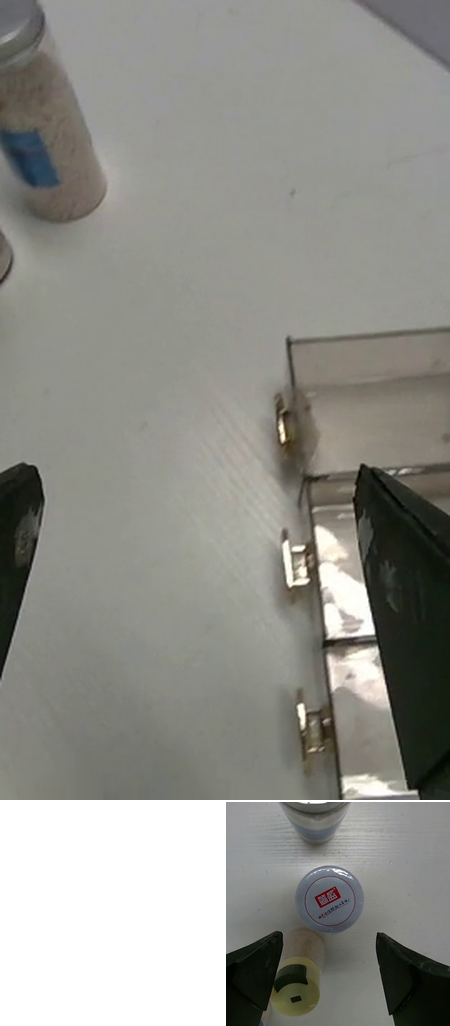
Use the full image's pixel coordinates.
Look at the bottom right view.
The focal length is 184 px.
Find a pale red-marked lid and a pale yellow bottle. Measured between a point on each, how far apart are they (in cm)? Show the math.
Pale red-marked lid: at (329, 899), depth ≈ 16.1 cm
Pale yellow bottle: at (297, 988), depth ≈ 16.6 cm
Offset across the image ≈ 8.6 cm
Depth offset = 16.6 − 16.1 = 0.5 cm
Straight-line distance = √(offset across the image² + depth offset²) = √(8.6² + 0.5²) = 8.6 cm
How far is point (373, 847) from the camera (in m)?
0.246
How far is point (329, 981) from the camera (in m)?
0.289
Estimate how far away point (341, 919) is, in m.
0.167
